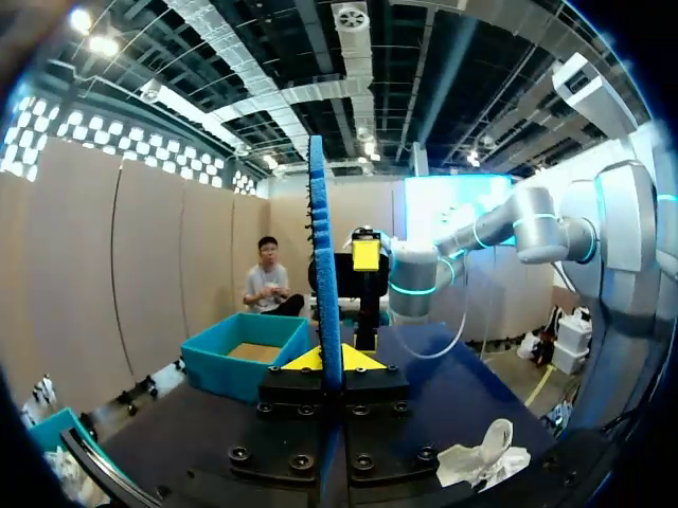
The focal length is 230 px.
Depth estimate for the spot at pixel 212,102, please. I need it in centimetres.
About 368.7 centimetres.
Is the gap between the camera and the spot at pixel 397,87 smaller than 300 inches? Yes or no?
yes
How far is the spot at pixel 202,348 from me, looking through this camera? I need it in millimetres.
About 576 millimetres from the camera.
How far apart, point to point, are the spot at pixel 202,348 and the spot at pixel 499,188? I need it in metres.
I get 2.266 metres.
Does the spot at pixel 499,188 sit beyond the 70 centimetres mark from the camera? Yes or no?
yes
